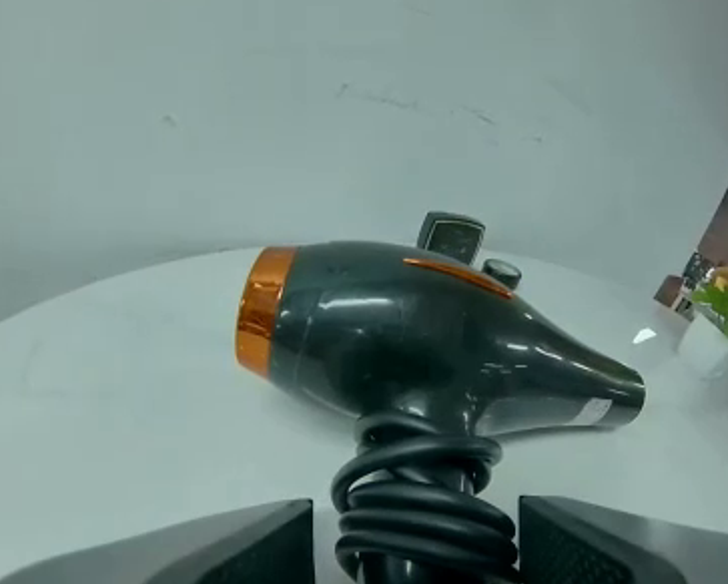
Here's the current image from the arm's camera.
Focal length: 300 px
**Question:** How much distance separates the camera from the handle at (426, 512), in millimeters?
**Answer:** 79 mm from the camera.

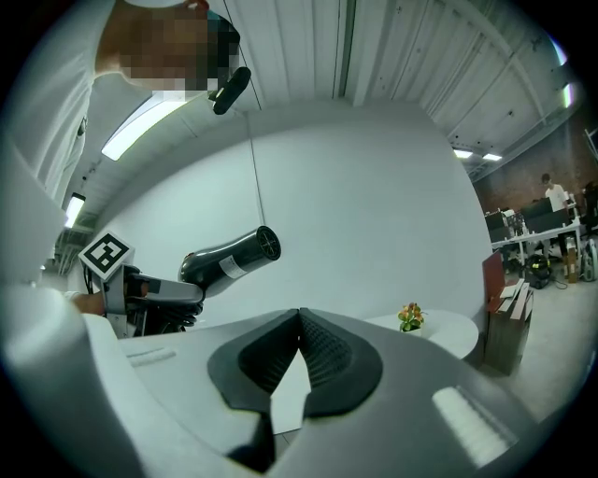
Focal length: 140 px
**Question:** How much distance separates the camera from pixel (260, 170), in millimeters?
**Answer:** 910 mm from the camera.

